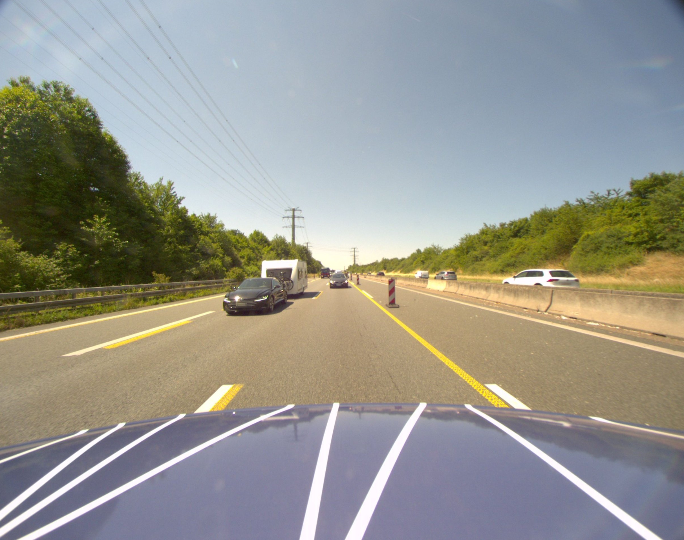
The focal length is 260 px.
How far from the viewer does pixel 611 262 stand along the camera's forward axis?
28752 mm

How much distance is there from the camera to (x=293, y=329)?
7.56m

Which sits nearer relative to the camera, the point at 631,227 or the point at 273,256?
the point at 631,227

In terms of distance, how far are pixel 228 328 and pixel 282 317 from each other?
83.3 inches

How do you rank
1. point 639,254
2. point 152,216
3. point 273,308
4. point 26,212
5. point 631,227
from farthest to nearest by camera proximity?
point 631,227
point 639,254
point 152,216
point 26,212
point 273,308

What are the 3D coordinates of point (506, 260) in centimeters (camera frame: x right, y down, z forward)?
(2931, -160, 4660)

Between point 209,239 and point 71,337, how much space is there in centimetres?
2525

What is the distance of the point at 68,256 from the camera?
14558 millimetres

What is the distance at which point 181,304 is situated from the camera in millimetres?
15208

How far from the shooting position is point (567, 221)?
127 ft

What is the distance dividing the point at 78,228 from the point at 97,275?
3.59 m

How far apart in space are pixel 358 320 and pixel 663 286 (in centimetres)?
2879

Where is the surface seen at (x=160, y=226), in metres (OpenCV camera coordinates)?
(-18.12, -4.34, 25.21)

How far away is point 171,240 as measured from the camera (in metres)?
24.4

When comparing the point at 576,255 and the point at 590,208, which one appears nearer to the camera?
the point at 576,255

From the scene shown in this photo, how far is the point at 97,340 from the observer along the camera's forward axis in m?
6.90

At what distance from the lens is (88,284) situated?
1522 cm

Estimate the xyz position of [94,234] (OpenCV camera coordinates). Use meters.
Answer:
(-17.20, -2.47, 17.46)

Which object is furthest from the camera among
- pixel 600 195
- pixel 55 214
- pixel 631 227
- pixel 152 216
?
pixel 600 195

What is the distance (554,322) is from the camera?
25.5 ft

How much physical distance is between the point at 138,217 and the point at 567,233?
51627 millimetres

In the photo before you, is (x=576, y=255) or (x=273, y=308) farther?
(x=576, y=255)

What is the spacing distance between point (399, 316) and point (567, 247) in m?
40.3
